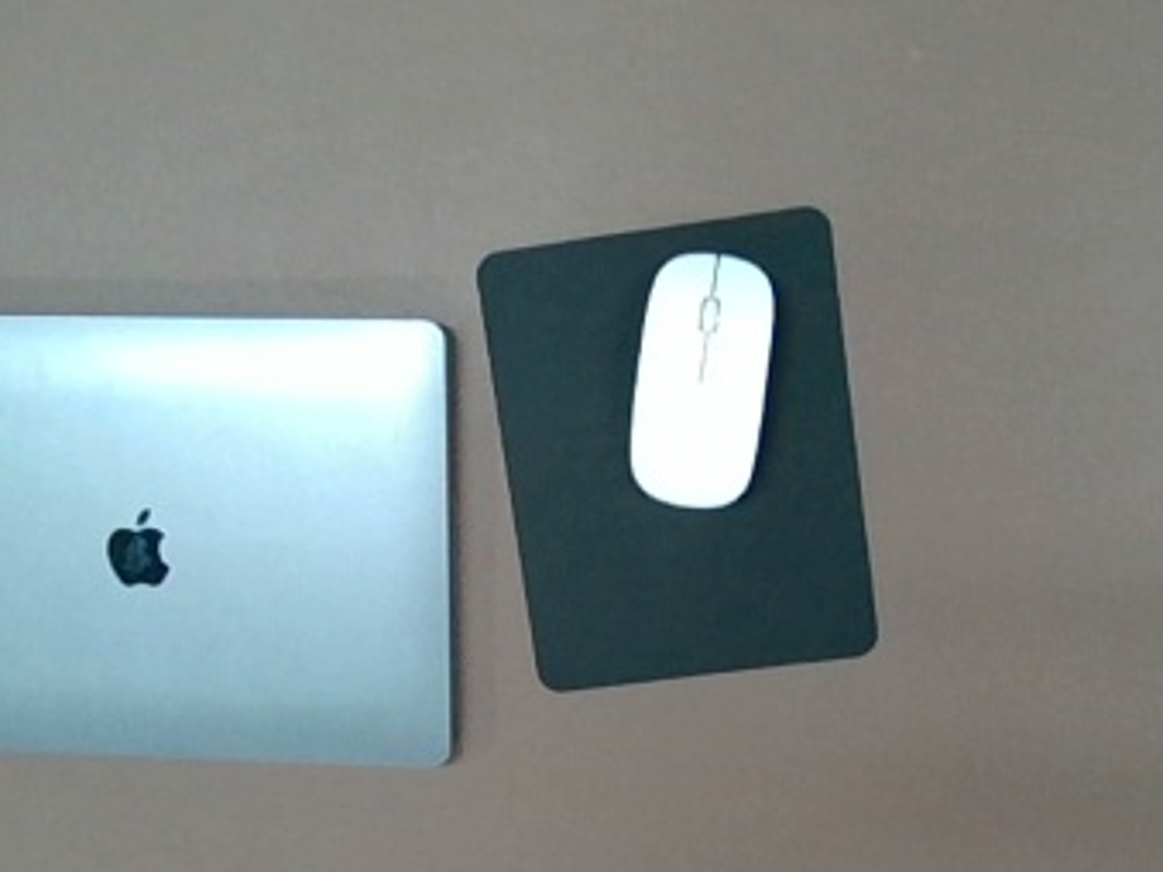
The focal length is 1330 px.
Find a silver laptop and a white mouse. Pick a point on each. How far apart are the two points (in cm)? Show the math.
Silver laptop: at (159, 537), depth ≈ 63.4 cm
White mouse: at (708, 320), depth ≈ 59.2 cm
Difference in the image plane ≈ 27.8 cm
Depth difference = 63.4 - 59.2 = 4.2 cm
Straight-line distance = √(difference in the image plane² + depth difference²) = √(27.8² + 4.2²) = 28.1 cm
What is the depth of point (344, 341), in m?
0.614
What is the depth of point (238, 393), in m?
0.620
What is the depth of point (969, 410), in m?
0.612
